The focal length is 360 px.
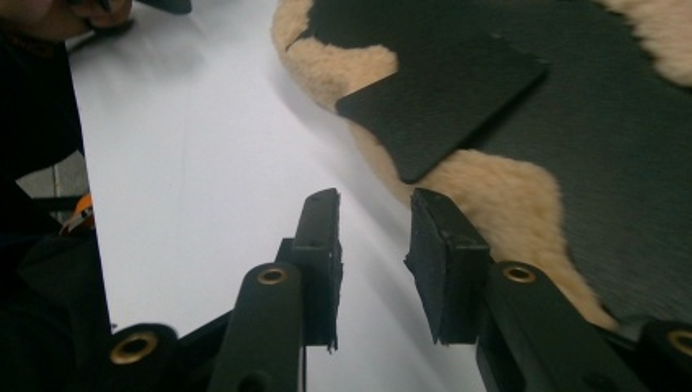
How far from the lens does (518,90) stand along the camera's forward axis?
12.7 cm

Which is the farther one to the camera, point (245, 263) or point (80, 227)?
point (80, 227)

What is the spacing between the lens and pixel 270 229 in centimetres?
16.3

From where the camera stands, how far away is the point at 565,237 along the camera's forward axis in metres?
0.10

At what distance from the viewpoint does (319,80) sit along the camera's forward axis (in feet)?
0.55

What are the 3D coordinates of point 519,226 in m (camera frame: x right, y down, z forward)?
(0.051, 0.009, 0.102)

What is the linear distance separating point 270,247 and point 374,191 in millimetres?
52

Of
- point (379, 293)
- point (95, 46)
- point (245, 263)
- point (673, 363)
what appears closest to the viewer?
point (673, 363)

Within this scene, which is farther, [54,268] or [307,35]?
[54,268]

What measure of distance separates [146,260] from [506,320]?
0.17m

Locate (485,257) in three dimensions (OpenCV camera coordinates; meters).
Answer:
(0.028, 0.012, 0.071)

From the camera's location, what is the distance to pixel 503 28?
0.484 feet

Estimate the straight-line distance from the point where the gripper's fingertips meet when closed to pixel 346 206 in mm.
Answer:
45

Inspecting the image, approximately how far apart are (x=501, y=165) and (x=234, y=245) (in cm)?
11.8

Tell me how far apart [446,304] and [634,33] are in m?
0.13

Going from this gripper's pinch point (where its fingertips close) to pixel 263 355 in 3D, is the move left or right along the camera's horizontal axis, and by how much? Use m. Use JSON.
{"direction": "left", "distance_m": 0.021}

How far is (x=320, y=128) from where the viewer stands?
186 millimetres

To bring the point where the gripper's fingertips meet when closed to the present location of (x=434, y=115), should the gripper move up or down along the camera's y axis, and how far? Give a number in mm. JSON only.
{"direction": "up", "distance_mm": 36}

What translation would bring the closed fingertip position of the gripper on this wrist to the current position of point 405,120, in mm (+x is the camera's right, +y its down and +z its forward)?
(14, -35, 21)

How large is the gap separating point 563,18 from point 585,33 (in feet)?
0.04

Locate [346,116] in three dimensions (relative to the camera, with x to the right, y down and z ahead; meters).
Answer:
(0.001, -0.032, 0.142)

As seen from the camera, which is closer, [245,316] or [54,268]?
[245,316]

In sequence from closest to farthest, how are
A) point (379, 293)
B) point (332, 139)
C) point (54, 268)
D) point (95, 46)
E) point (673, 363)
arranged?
1. point (673, 363)
2. point (379, 293)
3. point (332, 139)
4. point (54, 268)
5. point (95, 46)

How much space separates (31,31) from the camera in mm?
280

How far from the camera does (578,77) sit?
0.412 ft

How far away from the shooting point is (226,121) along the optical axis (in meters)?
0.21

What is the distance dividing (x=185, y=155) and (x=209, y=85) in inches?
2.27
